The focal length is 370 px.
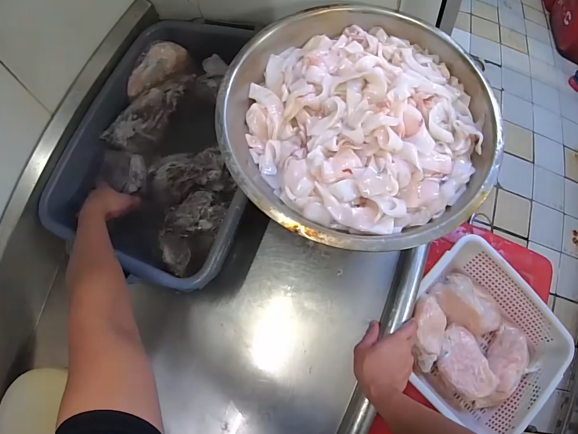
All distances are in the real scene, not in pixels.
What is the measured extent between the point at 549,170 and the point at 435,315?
4.377ft

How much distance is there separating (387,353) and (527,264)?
1.884ft

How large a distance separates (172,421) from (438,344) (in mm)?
564

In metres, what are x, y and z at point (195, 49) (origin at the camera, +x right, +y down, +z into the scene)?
(-0.194, -0.353, 0.705)

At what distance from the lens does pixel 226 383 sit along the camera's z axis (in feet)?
1.91

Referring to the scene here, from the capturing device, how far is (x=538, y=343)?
2.441 feet

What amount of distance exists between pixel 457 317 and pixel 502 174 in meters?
1.06

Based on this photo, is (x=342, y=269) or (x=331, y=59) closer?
(x=331, y=59)

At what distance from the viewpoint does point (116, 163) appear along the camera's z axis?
0.65m

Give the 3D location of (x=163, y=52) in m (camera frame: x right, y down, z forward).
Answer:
(-0.249, -0.333, 0.663)

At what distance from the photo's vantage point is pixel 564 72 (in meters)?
1.69

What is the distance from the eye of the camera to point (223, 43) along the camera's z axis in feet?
2.27

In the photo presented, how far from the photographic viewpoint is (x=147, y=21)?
701 mm

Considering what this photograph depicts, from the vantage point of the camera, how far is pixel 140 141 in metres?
0.65

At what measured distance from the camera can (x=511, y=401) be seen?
70.3 centimetres

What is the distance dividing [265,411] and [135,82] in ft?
2.18

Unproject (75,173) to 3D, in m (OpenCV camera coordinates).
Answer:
(-0.396, -0.082, 0.602)

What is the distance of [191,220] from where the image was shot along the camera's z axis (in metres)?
0.58

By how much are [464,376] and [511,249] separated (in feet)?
1.23
